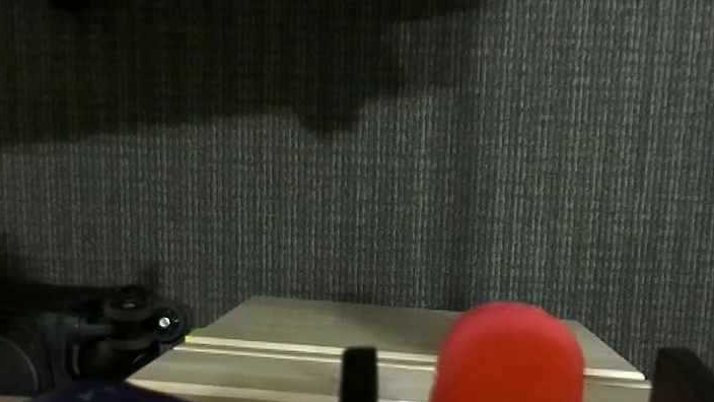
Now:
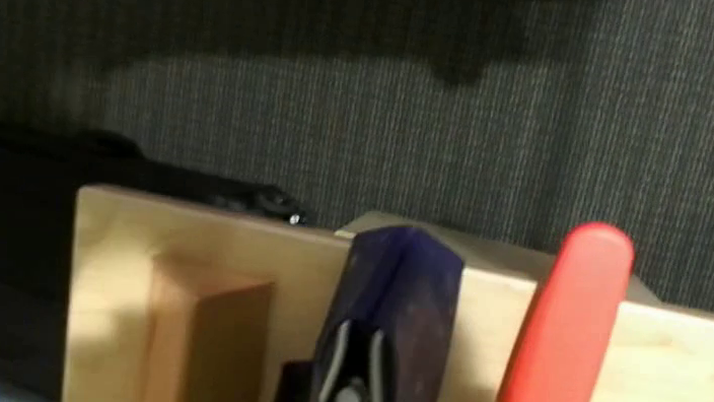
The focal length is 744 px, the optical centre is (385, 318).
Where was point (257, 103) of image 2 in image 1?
[98, 190]
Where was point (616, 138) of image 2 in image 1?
[525, 165]
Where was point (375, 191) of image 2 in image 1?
[258, 272]
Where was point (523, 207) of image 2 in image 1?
[435, 261]
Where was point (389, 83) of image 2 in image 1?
[253, 143]
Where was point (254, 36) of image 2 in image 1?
[81, 113]
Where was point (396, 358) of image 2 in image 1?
moved
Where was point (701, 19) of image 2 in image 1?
[594, 17]
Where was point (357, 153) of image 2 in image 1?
[229, 230]
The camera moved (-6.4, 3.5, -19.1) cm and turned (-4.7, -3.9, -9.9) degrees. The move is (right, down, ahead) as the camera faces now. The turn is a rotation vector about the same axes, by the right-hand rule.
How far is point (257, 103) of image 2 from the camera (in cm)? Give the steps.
Same point in image 1: (98, 190)
Lens distortion: small
Corrected for the turn = (98, 190) rotated by (4.7, 3.9, 9.9) degrees = (181, 87)
Shift in x = 181 − 257 = -76 px
Pixels from centre = 181 − 385 = -204 px
Depth = (focal length × move right − pixels from centre × move ahead) ÷ shift = (744 × (-6.4) − (-204) × (-19.1)) ÷ (-76) = (-4761.6 − 3896.4) ÷ (-76) = -8658 ÷ (-76) = 113.9 cm
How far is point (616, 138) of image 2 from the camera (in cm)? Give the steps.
Same point in image 1: (525, 165)
Lens distortion: small
Corrected for the turn = (525, 165) rotated by (4.7, 3.9, 9.9) degrees = (612, 129)
Shift in y = 129 − 138 = -9 px, too small to triangulate
Depth ≈ 108.1 cm
